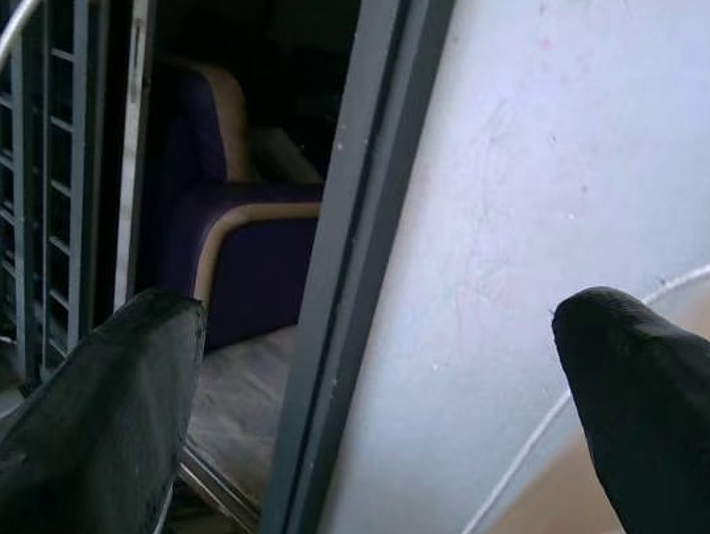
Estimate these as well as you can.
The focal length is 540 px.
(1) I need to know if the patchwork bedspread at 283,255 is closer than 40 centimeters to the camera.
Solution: no patchwork bedspread in view
